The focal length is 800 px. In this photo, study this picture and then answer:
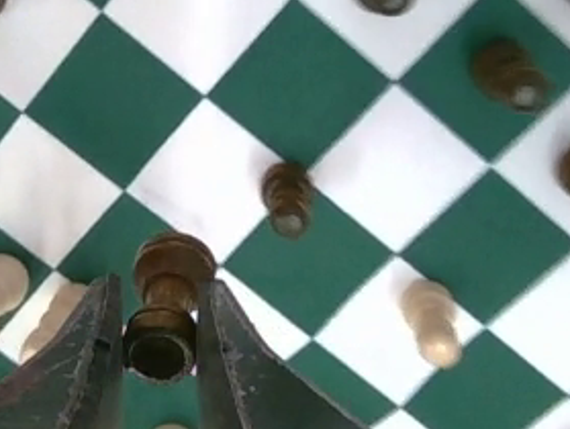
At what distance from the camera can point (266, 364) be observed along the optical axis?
0.102 meters

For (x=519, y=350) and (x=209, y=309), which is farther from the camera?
(x=519, y=350)

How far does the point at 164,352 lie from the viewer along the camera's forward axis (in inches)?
5.46

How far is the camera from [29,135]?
0.745ft

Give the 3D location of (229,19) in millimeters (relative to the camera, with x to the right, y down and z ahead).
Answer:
(-15, -53, 216)

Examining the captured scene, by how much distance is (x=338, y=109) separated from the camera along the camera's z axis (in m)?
0.227

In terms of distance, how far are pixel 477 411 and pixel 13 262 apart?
0.154m

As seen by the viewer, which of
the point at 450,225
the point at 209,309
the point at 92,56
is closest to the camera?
the point at 209,309

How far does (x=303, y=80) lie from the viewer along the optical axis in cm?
22.3

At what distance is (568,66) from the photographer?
0.733ft

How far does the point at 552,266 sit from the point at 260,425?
0.600 ft

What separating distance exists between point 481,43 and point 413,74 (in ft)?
0.063

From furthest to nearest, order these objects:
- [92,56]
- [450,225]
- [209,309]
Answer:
1. [450,225]
2. [92,56]
3. [209,309]

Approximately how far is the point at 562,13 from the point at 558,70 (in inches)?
0.60

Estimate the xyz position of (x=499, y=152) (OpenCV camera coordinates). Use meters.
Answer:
(0.059, -0.018, 0.233)

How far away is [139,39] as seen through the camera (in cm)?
21.8

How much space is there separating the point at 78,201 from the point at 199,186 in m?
0.037

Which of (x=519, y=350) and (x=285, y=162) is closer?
(x=285, y=162)

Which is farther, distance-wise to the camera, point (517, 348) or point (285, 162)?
point (517, 348)

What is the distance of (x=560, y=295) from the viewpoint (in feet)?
0.822

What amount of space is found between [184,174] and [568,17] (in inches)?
4.41

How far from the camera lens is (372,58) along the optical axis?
22.1 cm

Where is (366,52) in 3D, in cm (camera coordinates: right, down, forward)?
(2.2, -4.4, 22.1)
